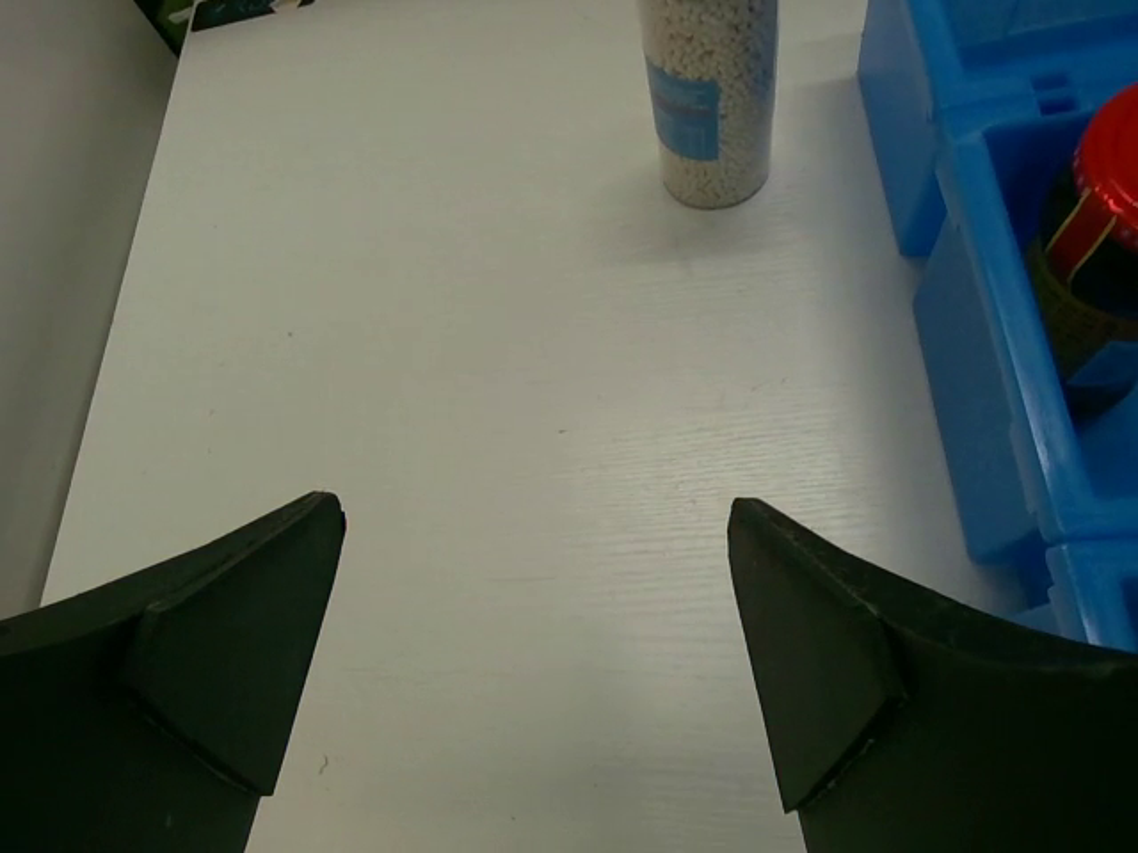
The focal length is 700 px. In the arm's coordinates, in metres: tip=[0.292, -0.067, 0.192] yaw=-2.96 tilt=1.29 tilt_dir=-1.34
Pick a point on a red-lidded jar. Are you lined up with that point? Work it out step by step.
Red-lidded jar: at (1092, 214)
Going straight down, the gripper lands at: (623, 627)
Error right in the picture ≈ 0.155 m
Error up in the picture ≈ 0.095 m
Picture right, in the arm's axes = (cos(yaw), sin(yaw)) = (cos(-2.96), sin(-2.96)) = (-0.984, -0.181)
Picture up, in the arm's axes = (-sin(yaw), cos(yaw)) = (0.181, -0.984)
Move = error right × picture right + error up × picture up = 0.155 × (-0.984, -0.181) + 0.095 × (0.181, -0.984) = (-0.135, -0.122) m
Target = tip + move = (0.292, -0.067) + (-0.135, -0.122) = (0.157, -0.189) m
Distance to move = √((-0.135)² + (-0.122)²) = 0.182 m
Lined up (within 0.02 m)? 0.182 ≥ 0.02, so no
